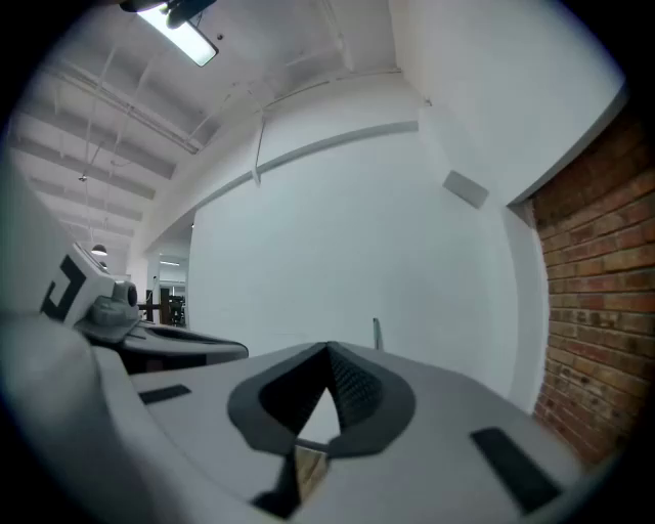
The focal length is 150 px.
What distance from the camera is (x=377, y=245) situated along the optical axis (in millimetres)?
733

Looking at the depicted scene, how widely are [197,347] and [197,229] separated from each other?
174.4 centimetres

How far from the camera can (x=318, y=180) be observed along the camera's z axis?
884 millimetres

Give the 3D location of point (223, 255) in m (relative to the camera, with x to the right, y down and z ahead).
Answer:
(-0.812, -0.053, 1.063)

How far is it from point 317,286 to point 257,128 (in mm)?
1552

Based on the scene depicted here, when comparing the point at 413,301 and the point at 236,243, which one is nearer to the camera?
the point at 413,301

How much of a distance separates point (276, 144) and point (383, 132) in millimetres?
775

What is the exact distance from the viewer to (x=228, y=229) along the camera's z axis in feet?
3.551

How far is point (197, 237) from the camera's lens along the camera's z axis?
1242mm

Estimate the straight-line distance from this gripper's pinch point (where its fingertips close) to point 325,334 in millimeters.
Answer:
715

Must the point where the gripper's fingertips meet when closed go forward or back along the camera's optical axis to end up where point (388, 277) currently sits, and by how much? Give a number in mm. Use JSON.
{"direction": "forward", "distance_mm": 590}

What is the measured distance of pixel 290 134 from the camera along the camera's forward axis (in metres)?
0.963

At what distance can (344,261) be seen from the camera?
0.772 meters

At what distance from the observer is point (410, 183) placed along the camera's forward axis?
2.342 feet

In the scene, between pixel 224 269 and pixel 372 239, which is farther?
pixel 224 269

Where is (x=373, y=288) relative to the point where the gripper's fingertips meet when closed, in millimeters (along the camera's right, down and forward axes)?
(217, 70, 605)

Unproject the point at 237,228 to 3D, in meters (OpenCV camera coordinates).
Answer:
(-0.679, -0.251, 1.049)

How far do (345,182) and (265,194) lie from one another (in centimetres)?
57.2

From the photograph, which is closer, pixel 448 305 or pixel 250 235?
pixel 448 305

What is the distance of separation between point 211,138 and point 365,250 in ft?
8.267

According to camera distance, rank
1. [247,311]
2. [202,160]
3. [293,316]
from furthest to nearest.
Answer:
[202,160], [247,311], [293,316]

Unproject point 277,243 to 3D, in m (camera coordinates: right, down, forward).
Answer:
(-0.309, -0.117, 0.912)

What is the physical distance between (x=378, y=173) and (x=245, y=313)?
1.190 m

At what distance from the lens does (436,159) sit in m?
0.630

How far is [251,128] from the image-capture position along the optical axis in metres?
1.173

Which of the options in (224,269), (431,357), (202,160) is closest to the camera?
(431,357)

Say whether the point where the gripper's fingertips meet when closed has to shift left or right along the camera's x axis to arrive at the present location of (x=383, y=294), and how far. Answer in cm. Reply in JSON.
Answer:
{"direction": "right", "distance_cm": 26.3}
